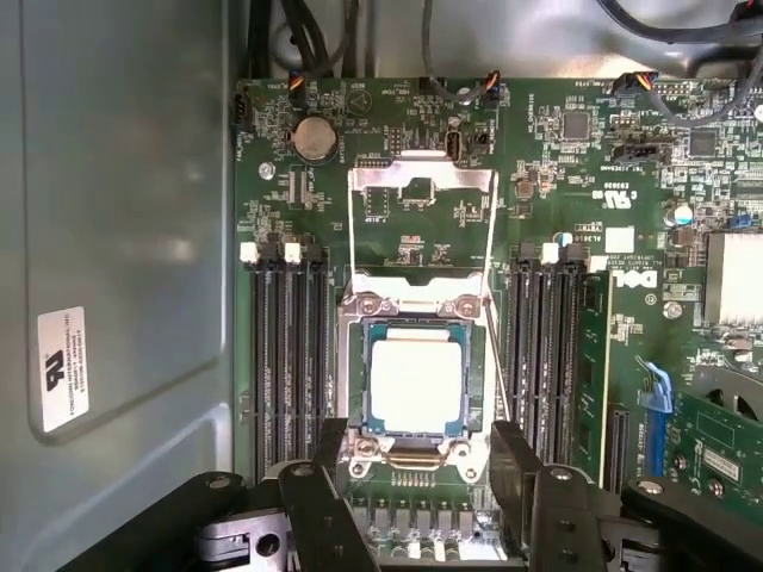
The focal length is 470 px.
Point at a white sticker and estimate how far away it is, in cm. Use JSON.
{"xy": [63, 368], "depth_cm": 12.0}
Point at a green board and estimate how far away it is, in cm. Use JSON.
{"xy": [560, 179], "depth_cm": 22.0}
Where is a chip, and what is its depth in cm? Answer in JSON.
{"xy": [416, 381], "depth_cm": 22.1}
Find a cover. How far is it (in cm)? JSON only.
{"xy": [448, 176], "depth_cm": 21.4}
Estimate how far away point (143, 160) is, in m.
0.151
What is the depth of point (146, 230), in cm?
15.6
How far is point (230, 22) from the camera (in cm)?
22.3
